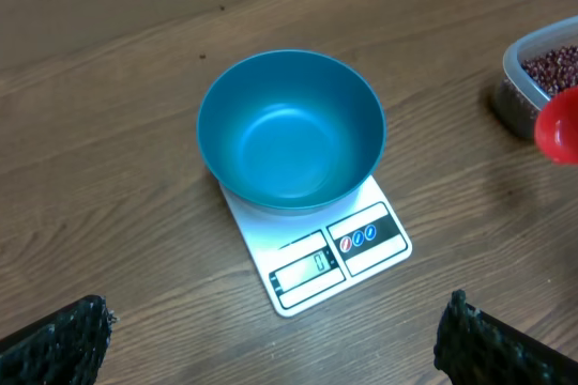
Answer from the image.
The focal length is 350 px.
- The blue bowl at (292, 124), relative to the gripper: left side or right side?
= right
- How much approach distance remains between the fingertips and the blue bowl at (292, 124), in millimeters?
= 303
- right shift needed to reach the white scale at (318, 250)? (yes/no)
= Yes.
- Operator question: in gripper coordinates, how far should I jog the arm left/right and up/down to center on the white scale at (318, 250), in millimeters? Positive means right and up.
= (40, -131)
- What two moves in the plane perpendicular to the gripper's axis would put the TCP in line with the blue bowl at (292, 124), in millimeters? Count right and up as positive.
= (15, -28)
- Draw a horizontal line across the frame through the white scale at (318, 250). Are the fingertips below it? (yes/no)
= Yes.
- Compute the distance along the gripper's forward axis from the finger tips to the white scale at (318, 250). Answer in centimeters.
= 21.4
